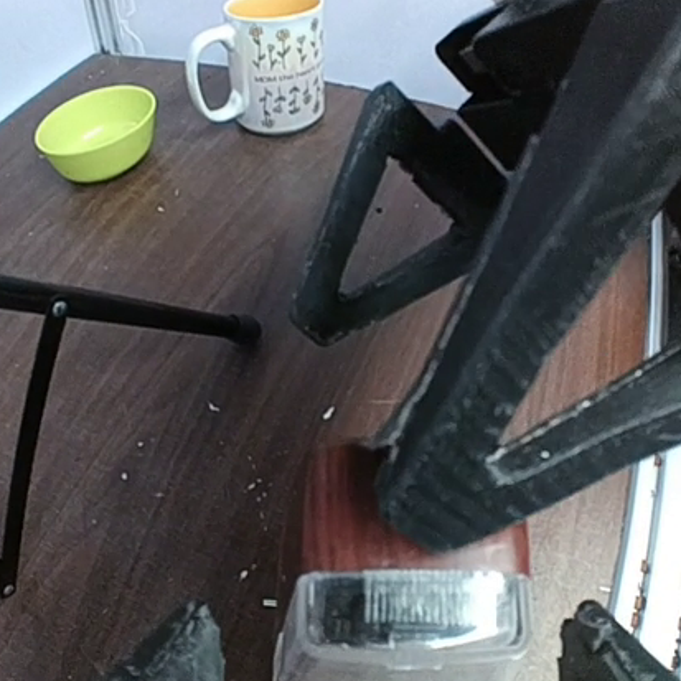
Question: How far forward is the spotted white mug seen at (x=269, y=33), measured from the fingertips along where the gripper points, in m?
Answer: 0.402 m along the approach axis.

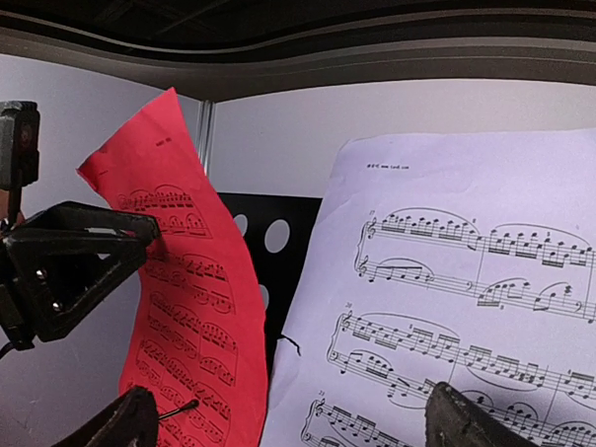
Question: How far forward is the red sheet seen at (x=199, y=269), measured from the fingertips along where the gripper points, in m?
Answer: 0.114 m along the approach axis.

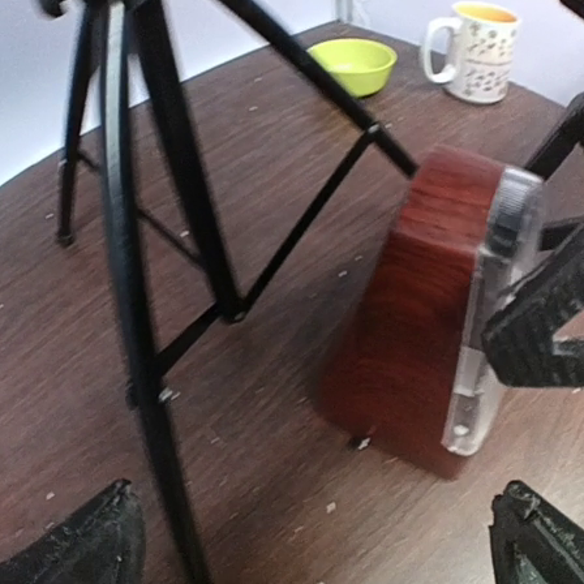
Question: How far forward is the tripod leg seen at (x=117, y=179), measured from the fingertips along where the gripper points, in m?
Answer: 0.072 m along the approach axis.

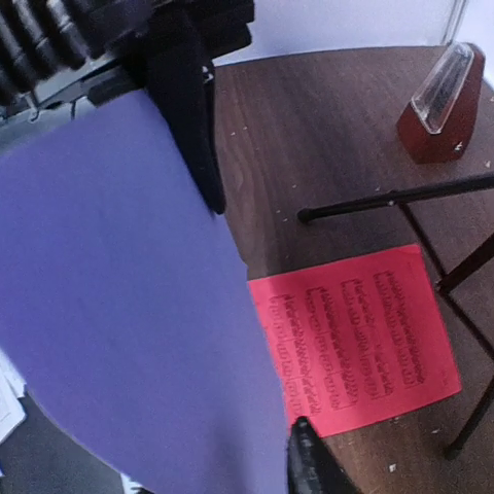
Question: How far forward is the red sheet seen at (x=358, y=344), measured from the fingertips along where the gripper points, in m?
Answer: 0.251 m along the approach axis.

